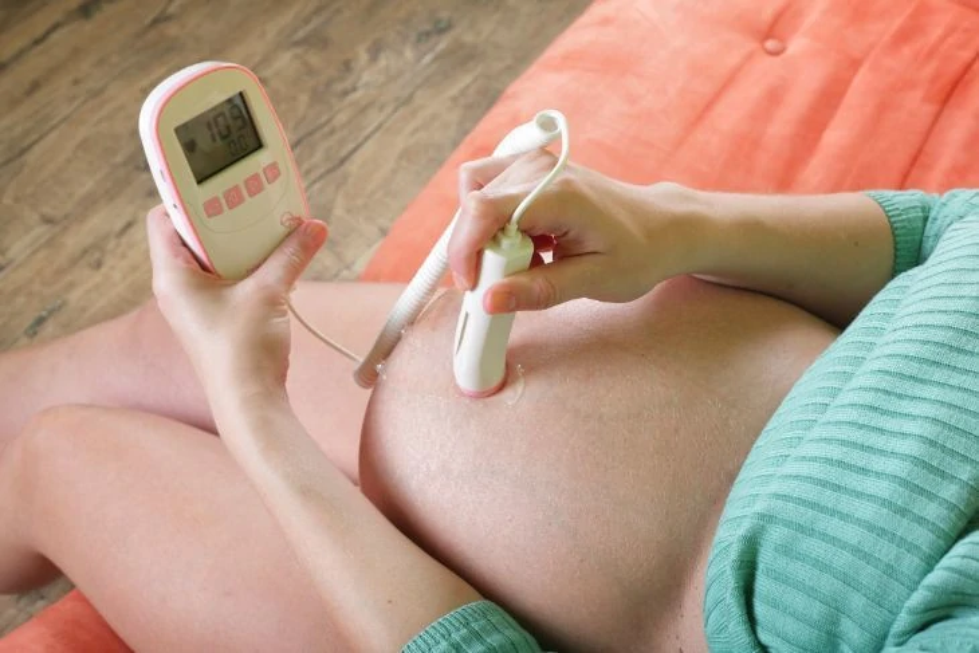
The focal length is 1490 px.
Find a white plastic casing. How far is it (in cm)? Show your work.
Location: (228, 185)
Edges: (185, 70), (255, 266)
Apparent size = sqrt((255 - 185)^2 + (266 - 70)^2) = 208 px
True size ≈ 12.4 cm
Depth = focal length * true size / apparent size = 1490 * 12.4 / 208 = 88.8 cm
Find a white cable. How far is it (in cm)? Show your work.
Location: (440, 250)
Edges: (354, 378), (558, 113)
Apparent size = sqrt((558 - 354)^2 + (378 - 113)^2) = 334 px
True size ≈ 20.5 cm
Depth = focal length * true size / apparent size = 1490 * 20.5 / 334 = 91.5 cm
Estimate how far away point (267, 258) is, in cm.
91.3
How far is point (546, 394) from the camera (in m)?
0.889
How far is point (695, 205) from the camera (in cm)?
92.7
